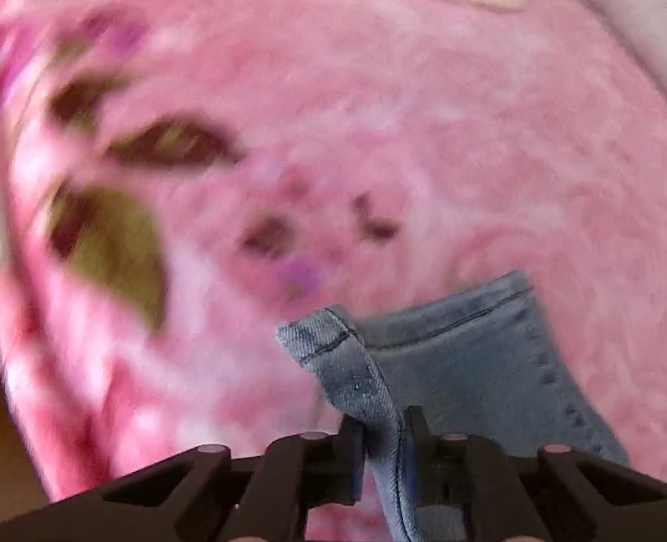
Determine whether the point at column 37, row 143 or the point at column 351, row 43 is closer to the camera. the point at column 37, row 143
Estimate the true distance between the point at column 514, row 530 and the point at column 432, row 176. Measure in mm. roughly 227 millimetres
i need the depth for the point at column 562, row 252
Measure in mm. roughly 276 millimetres
Along the viewing direction, how far away is the point at column 15, row 421? Measure in mm. roughly 144 millimetres
For this image, is the point at column 432, row 176 less than 600 millimetres away from the camera? yes
Is it the point at column 254, row 248 or the point at column 514, row 530 that's closer to the camera? the point at column 514, row 530
